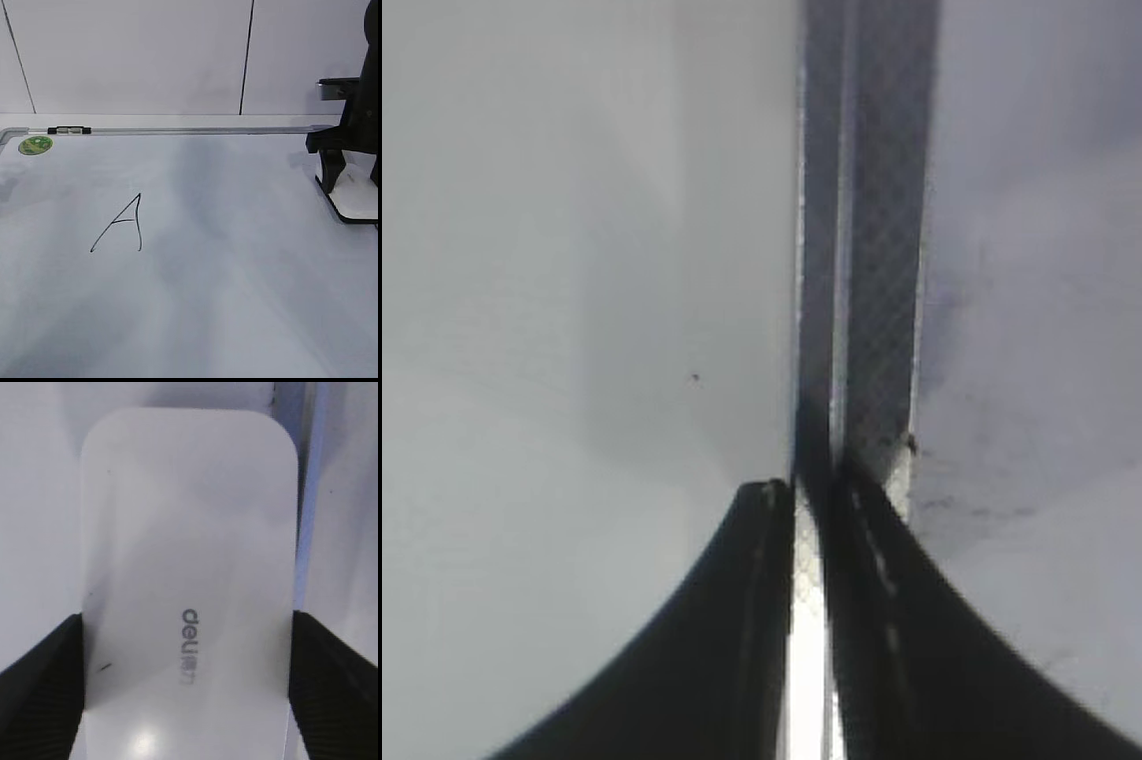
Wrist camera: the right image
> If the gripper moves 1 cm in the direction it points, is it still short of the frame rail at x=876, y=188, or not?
yes
